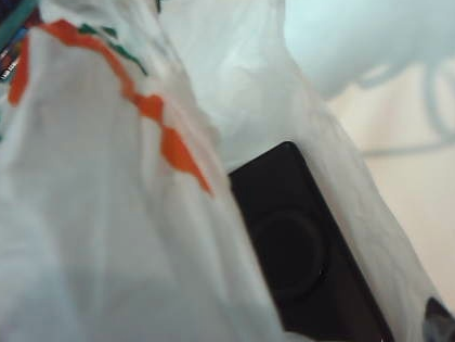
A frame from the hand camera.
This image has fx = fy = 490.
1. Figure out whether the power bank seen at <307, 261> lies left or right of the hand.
Right.
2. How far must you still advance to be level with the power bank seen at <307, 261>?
5.8 inches.
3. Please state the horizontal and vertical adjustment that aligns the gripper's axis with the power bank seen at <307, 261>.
0.6 inches right / 5.3 inches down.
